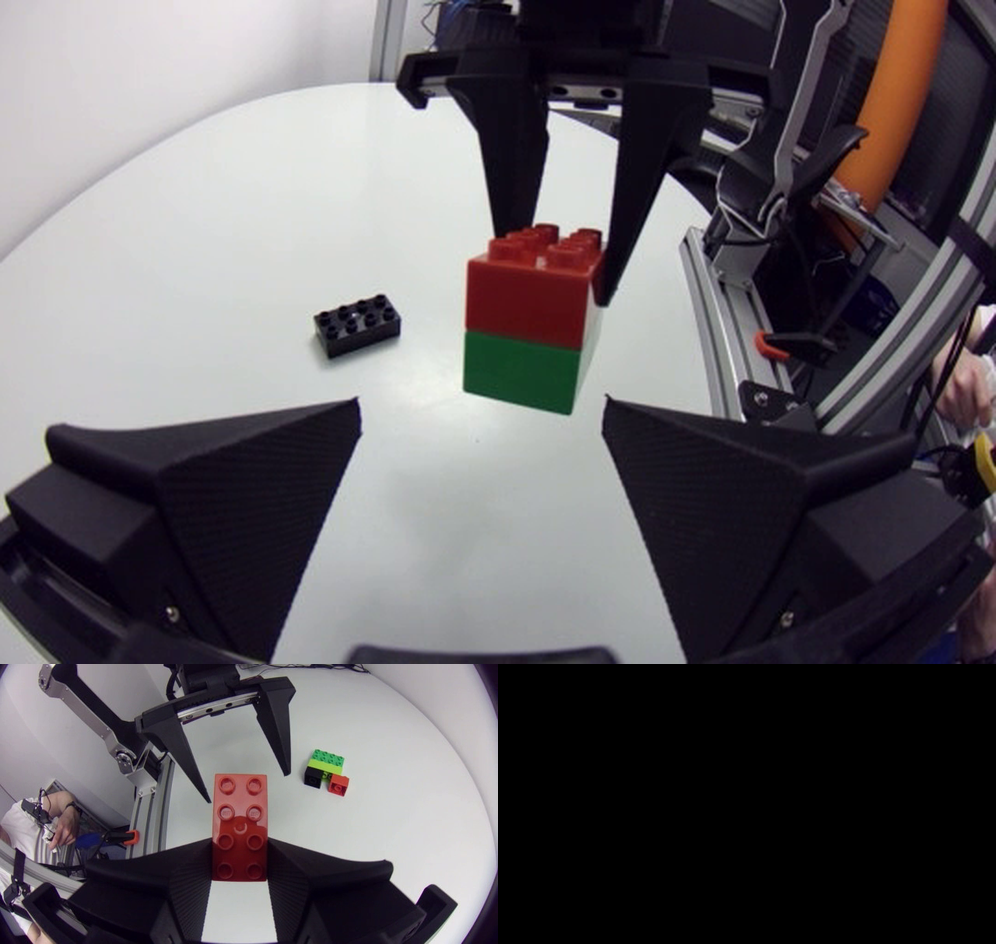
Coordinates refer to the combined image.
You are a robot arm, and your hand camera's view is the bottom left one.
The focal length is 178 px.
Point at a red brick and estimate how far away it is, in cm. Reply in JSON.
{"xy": [242, 816], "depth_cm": 9.8}
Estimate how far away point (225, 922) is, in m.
0.217
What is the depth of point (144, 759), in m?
0.334
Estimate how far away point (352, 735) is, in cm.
34.8
